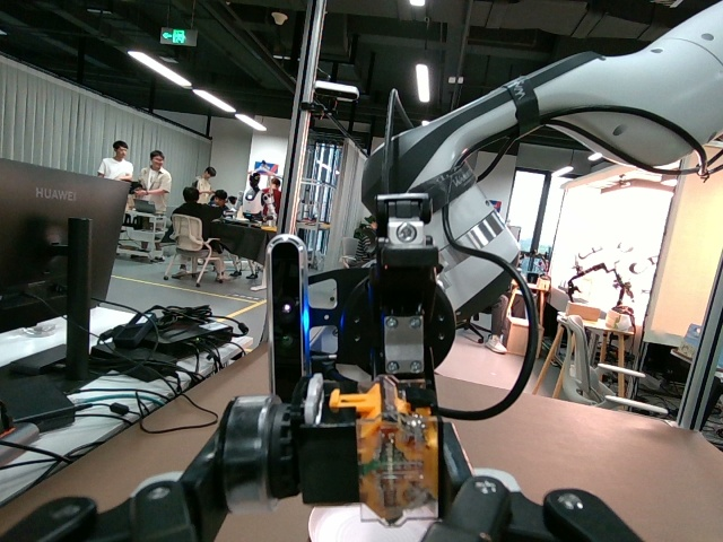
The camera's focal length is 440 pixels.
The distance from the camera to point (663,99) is 0.42 metres.
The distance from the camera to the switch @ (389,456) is 0.13 metres.
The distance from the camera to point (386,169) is 0.41 metres.
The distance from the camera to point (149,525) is 0.10 metres.
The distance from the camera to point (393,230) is 0.29 metres.
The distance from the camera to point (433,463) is 0.13 metres.
